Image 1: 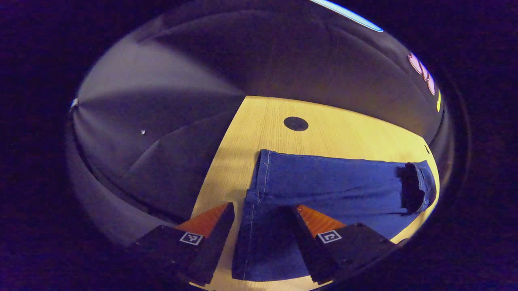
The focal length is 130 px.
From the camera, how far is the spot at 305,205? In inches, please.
5.5
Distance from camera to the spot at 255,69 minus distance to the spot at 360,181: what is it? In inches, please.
3.5
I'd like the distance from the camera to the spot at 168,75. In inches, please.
7.4
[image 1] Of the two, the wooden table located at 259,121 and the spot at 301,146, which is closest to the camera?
spot at 301,146
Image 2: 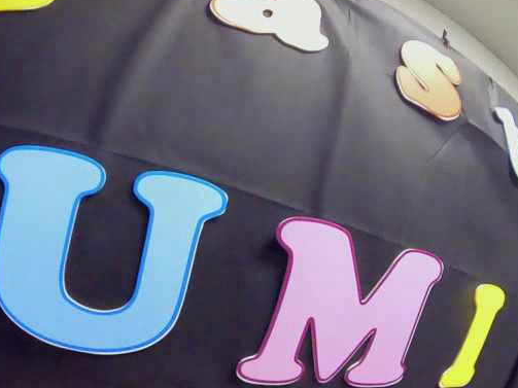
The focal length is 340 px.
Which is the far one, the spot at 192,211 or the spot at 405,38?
spot at 405,38
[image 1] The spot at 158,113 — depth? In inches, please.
9.3
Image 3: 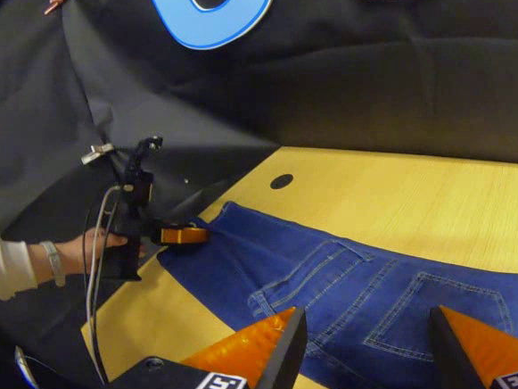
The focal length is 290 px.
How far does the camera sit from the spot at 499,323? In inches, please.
6.3
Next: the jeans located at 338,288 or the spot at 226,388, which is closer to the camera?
spot at 226,388
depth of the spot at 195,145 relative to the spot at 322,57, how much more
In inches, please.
16.3
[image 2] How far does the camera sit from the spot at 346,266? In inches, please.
18.8
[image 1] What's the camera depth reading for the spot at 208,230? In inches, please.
3.0
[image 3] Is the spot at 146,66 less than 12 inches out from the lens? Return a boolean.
false
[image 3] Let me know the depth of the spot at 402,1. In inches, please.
8.9
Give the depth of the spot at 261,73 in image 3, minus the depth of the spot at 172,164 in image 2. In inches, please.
2.9
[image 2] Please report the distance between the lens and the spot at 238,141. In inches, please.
17.4
